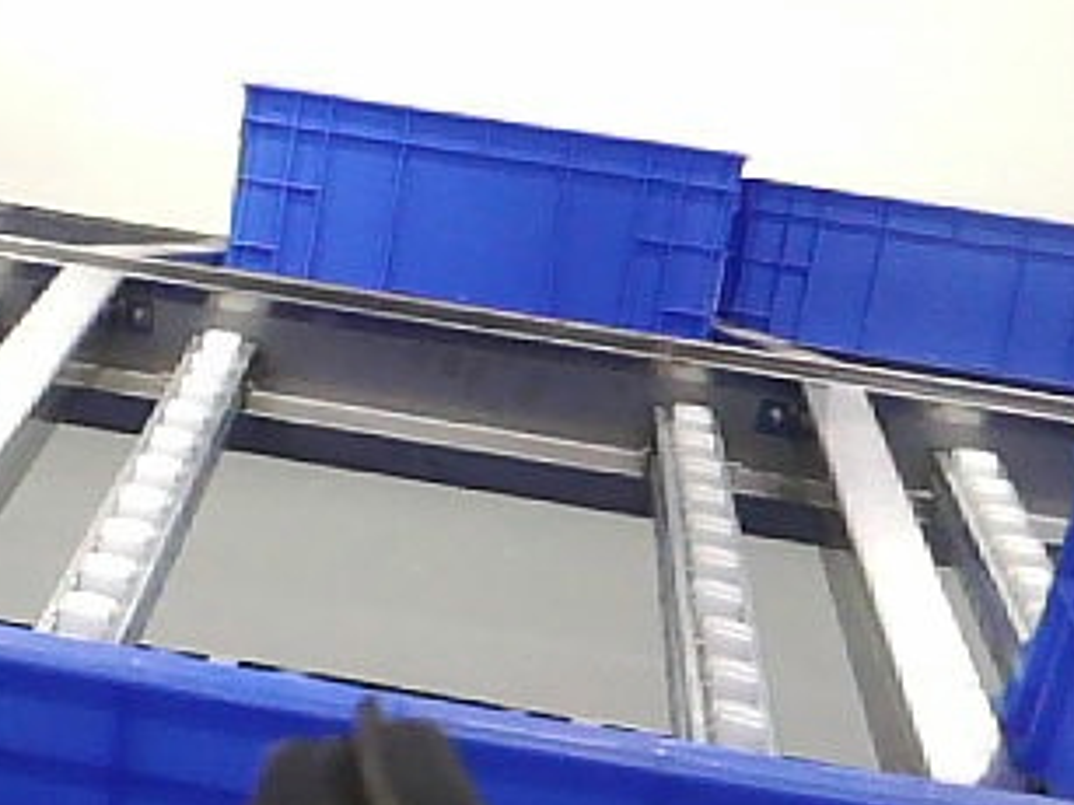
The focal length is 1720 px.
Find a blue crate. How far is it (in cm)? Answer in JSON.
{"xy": [596, 229], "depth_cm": 148.8}
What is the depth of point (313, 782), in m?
0.10
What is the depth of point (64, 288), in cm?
109.1
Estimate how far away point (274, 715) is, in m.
0.44
